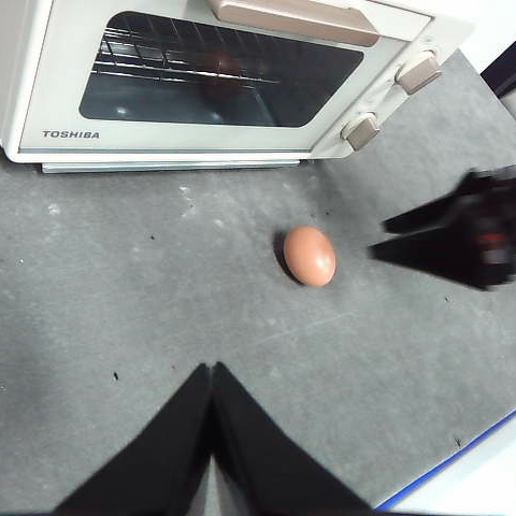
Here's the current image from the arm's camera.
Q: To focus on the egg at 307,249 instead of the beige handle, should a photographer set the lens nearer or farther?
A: farther
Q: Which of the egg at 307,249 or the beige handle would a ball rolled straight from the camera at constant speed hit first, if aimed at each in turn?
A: the beige handle
